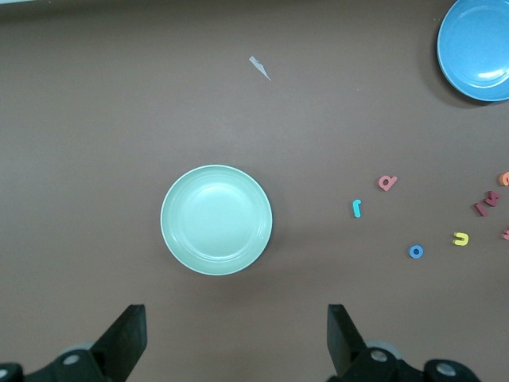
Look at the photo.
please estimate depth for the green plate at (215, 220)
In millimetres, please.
Maybe 563 mm.
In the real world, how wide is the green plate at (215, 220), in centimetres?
Roughly 20 cm.
